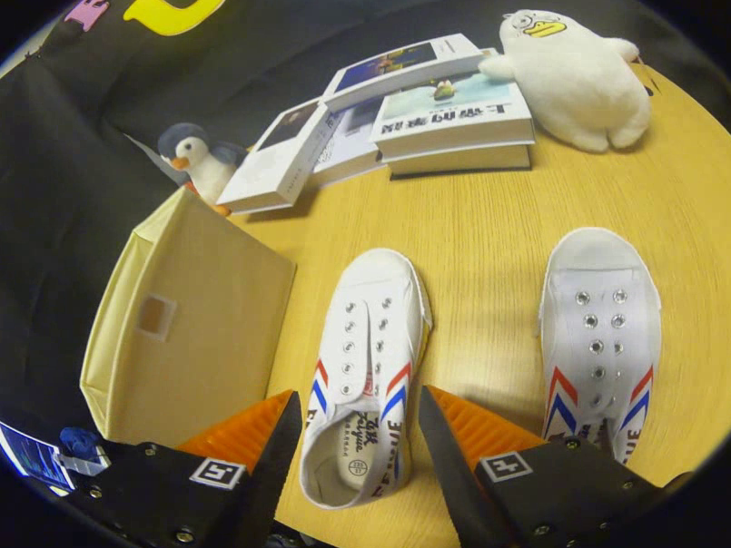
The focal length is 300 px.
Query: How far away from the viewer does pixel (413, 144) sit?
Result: 280 millimeters.
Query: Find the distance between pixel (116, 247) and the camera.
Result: 807 millimeters.
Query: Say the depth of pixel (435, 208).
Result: 304 millimeters.
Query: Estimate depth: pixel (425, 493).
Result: 171 millimeters.
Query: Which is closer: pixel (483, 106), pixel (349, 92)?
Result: Pixel (483, 106).
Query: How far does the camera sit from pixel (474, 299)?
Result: 236 millimeters.
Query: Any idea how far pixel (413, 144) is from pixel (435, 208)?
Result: 81 millimeters.
